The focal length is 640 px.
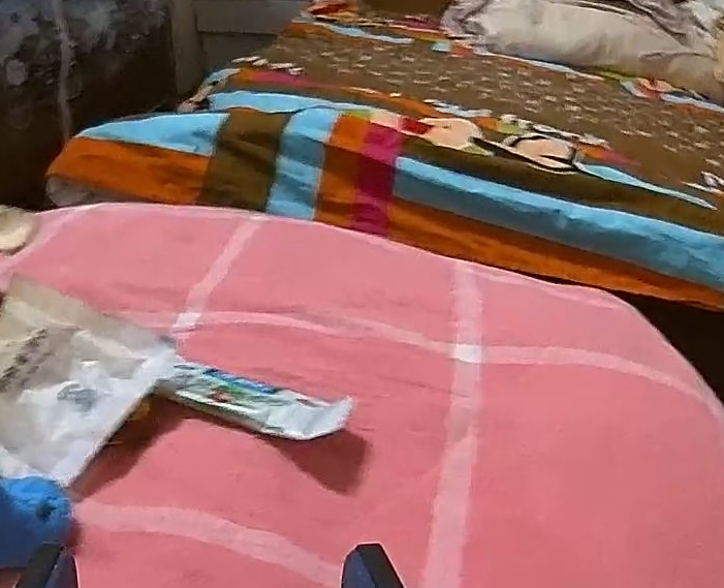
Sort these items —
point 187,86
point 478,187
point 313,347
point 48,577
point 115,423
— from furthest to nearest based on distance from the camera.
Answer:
point 187,86 → point 478,187 → point 313,347 → point 115,423 → point 48,577

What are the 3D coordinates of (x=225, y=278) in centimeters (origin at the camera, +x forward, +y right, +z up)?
(26.3, -5.7, 0.7)

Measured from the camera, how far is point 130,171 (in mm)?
651

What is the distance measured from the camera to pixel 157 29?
1665mm

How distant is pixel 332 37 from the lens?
1.712 metres

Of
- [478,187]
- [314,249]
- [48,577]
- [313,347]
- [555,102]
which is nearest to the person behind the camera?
[48,577]

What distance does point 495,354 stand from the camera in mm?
224

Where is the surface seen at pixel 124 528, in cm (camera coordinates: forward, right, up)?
(14.4, -5.9, -5.9)

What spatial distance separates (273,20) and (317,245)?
6.661 ft

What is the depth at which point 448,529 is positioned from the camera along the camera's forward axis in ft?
0.530

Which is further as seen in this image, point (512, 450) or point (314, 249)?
point (314, 249)

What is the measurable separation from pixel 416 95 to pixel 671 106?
2.768 ft

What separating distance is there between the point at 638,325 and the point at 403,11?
2.323 metres

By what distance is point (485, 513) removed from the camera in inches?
6.56

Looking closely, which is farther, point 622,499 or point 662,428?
point 662,428

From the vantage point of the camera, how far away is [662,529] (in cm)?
16.1

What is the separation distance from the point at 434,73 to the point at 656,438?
4.284 ft

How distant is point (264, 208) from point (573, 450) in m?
0.521

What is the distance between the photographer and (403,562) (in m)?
0.151

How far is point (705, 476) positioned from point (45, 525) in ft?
0.646

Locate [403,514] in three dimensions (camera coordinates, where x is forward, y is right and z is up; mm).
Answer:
(165, 13, -58)

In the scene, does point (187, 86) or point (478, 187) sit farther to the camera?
point (187, 86)

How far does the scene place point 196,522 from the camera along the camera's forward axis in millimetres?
149
